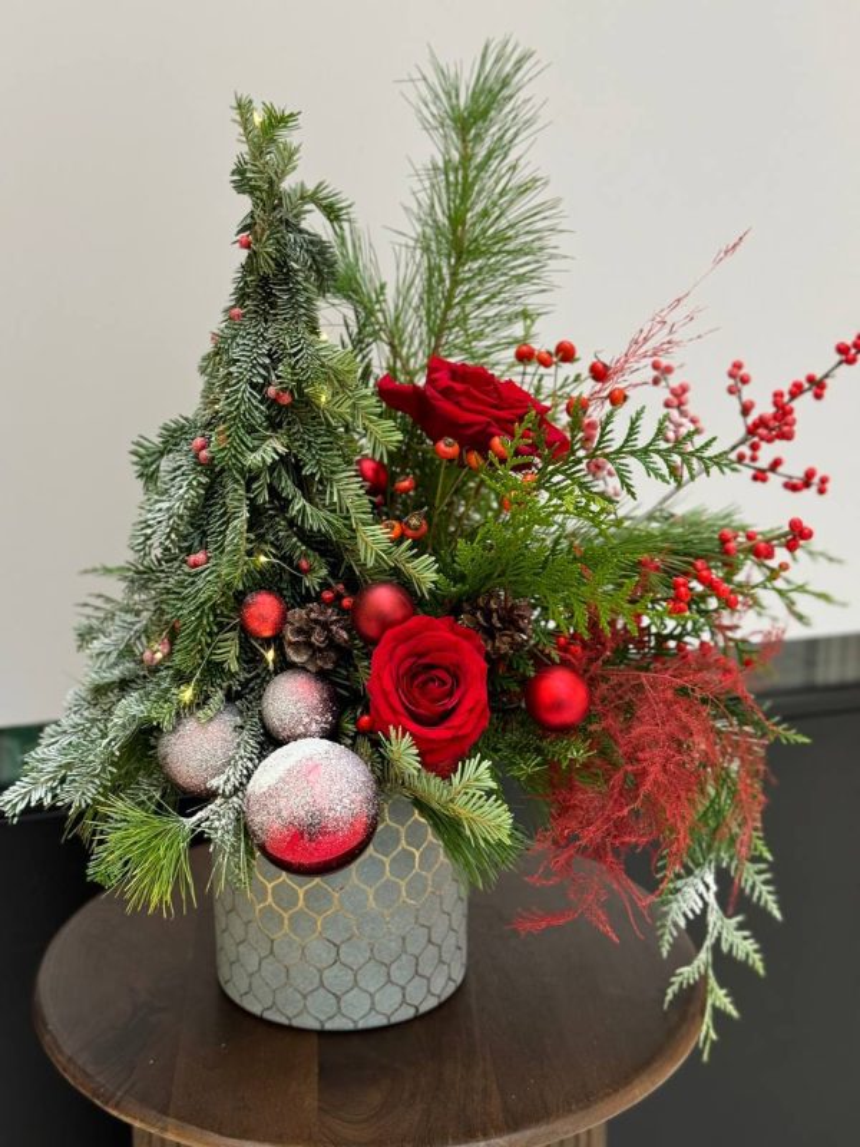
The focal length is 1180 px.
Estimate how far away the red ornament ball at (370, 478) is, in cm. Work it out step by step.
Opposite edges: (364, 456), (385, 492)
Actual size ≈ 2.7 cm
Size in pixels = sqrt((385 - 364)^2 + (492 - 456)^2) = 42 px
Distance = focal length * actual size / size in pixels = 1180 * 2.7 / 42 = 75.9 cm
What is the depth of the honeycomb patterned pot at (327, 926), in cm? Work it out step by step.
Opposite edges: (213, 914), (468, 914)
Actual size ≈ 15.8 cm
Size in pixels = 468 - 213 = 255 px
Distance = focal length * actual size / size in pixels = 1180 * 15.8 / 255 = 73.1 cm
